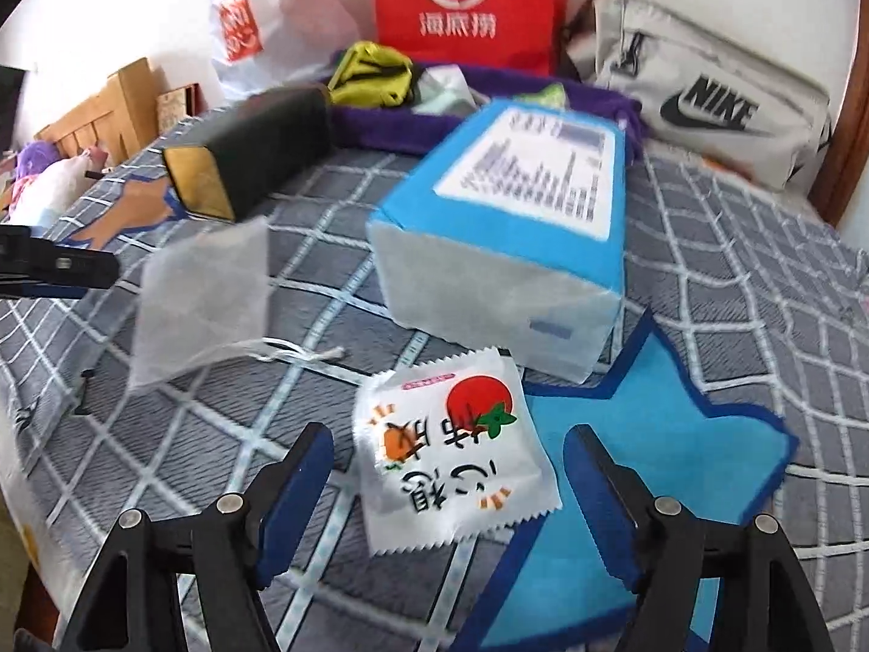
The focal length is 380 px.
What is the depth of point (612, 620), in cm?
8.3
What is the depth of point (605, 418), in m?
0.131
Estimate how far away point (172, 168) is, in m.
0.201
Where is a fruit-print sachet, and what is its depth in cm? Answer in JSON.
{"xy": [449, 450], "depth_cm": 12.0}
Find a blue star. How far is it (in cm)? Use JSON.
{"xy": [551, 596], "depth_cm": 9.1}
